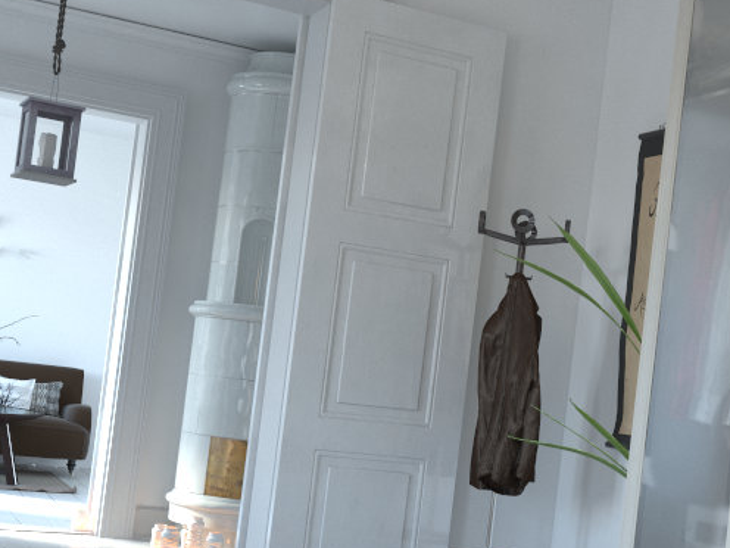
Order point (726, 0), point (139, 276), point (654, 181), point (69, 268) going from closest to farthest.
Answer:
point (654, 181)
point (726, 0)
point (139, 276)
point (69, 268)

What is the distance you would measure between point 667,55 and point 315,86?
49.6 inches

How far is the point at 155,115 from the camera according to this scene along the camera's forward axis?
745 centimetres

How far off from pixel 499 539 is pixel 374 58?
1.82 metres

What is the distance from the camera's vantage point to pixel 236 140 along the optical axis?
7272 millimetres

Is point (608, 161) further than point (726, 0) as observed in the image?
No

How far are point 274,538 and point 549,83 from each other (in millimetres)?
1979

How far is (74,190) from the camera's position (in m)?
11.3

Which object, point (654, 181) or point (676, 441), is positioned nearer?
point (654, 181)

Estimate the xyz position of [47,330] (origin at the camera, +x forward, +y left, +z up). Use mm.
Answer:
(11165, 2613, -480)

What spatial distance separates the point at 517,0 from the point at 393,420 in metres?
1.64

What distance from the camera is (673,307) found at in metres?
5.78

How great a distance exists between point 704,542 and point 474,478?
1352 millimetres

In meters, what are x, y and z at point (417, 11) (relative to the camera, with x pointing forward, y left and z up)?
(4.68, -0.19, 0.93)

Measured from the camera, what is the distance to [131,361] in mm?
7354

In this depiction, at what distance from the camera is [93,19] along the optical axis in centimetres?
731

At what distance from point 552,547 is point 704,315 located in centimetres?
130

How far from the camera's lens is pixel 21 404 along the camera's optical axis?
34.4ft

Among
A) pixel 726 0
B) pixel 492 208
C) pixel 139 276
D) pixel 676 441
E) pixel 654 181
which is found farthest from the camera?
pixel 139 276

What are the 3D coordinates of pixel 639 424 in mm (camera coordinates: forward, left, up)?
(3142, -672, -369)

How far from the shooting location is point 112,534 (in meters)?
7.29

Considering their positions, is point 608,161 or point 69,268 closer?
point 608,161

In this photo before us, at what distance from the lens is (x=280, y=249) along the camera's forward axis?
485cm
